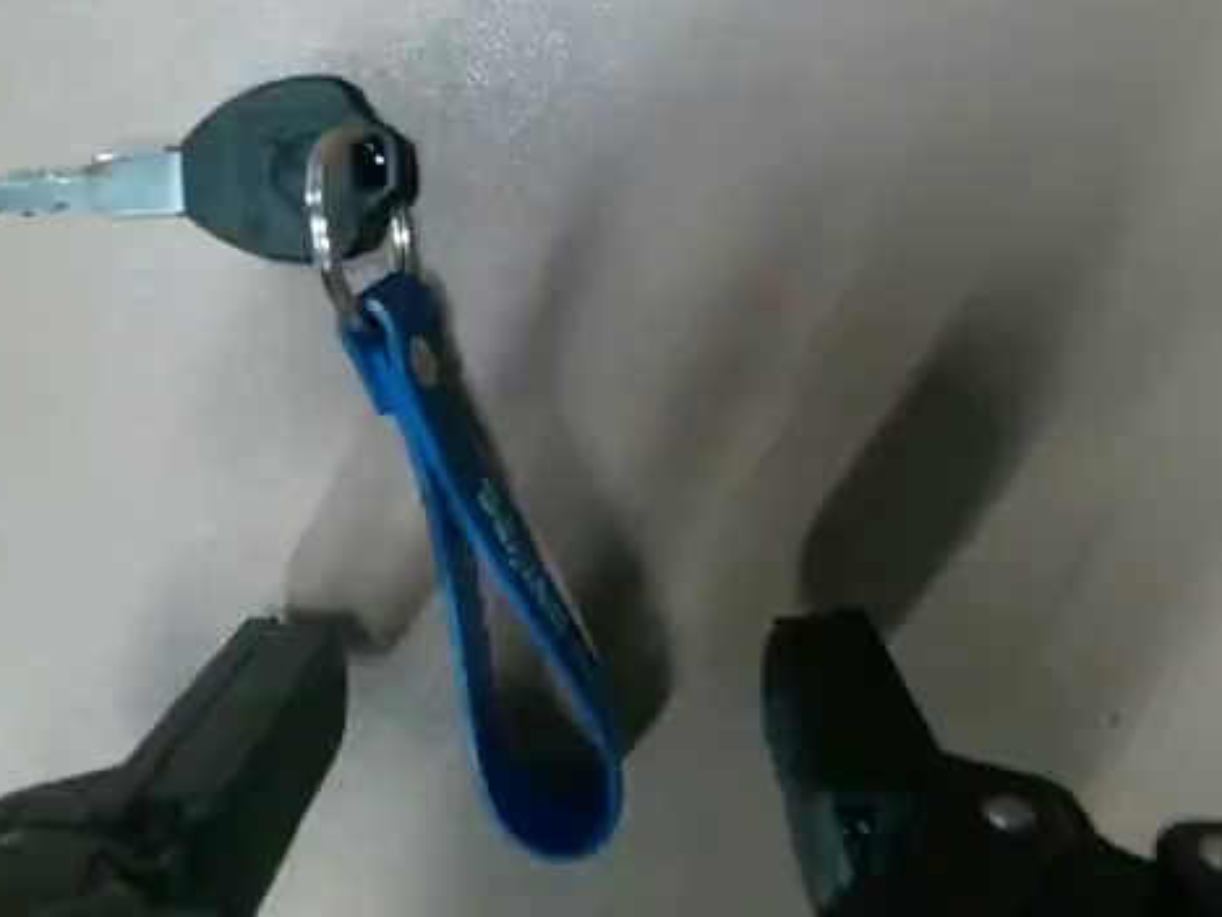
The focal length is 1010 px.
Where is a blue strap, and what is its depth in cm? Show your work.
Position in the image: (557, 805)
Edges: (399, 271), (582, 854)
Span in pixels = √((582 - 399)² + (854 - 271)²) = 611 px
True span ≈ 9.9 cm
Distance from the camera = focal length × true span / span in pixels = 1010 × 9.9 / 611 = 16.4 cm
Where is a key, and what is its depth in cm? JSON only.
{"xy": [233, 178], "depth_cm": 15.3}
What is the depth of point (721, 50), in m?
0.155
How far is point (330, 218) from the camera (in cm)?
14.5
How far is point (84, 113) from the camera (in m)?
0.153
